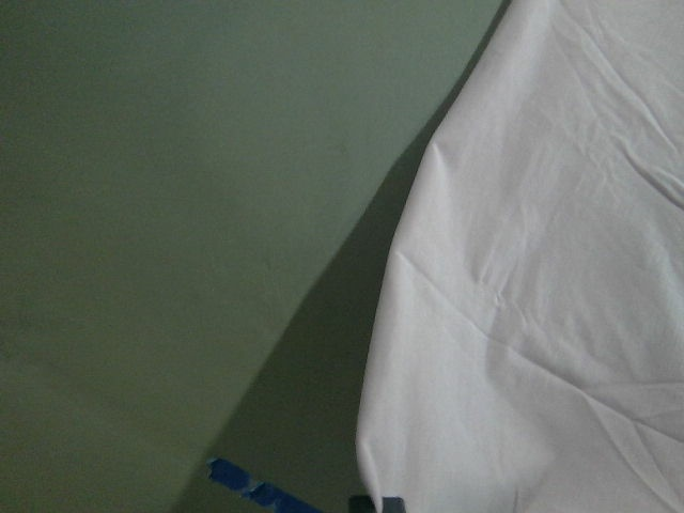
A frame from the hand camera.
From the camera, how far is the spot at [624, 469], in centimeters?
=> 24.4
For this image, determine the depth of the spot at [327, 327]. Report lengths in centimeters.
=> 23.4
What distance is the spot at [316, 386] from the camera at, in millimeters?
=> 232
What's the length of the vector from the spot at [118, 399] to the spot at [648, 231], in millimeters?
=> 274
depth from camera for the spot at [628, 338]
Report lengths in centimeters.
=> 25.1
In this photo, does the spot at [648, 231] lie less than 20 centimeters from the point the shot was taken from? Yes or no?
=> no
